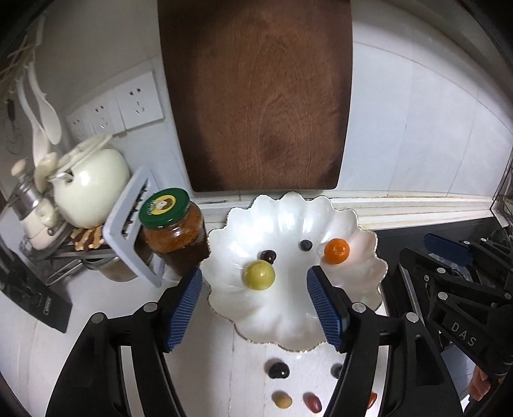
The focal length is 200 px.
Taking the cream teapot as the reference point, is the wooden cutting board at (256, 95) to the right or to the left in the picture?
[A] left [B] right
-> [B] right
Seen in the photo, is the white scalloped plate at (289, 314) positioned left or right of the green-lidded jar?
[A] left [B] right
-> [B] right
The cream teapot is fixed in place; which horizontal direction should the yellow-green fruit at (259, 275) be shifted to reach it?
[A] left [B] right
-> [A] left
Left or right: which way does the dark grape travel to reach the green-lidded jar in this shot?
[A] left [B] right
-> [A] left
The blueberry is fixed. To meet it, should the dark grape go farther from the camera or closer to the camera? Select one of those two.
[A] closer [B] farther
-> [B] farther
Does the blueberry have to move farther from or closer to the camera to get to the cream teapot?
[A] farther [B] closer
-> [B] closer
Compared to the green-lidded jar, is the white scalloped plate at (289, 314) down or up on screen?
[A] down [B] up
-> [A] down
